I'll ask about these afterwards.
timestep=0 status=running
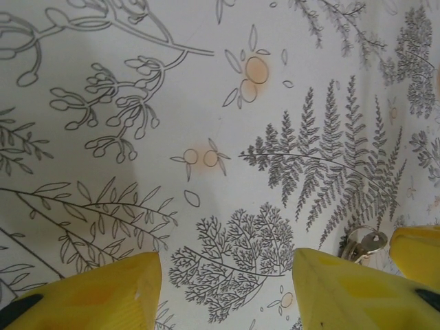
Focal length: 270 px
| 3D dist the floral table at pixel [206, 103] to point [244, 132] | 2.2 cm |
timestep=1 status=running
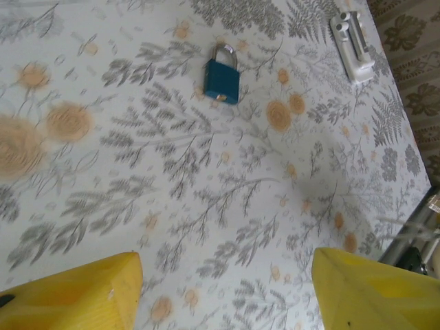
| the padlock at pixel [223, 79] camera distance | 26.6 cm |
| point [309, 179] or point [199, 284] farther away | point [309, 179] |
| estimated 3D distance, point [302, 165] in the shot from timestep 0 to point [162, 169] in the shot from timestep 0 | 7.6 cm |
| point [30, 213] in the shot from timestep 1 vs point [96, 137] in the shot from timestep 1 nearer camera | point [30, 213] in the shot from timestep 1 |
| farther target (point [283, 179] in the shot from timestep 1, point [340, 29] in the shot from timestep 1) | point [340, 29] in the shot from timestep 1 |
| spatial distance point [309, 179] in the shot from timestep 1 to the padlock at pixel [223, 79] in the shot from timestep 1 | 16.5 cm |
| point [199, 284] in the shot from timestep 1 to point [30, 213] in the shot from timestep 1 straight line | 14.2 cm |
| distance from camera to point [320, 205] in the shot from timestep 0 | 15.3 cm |
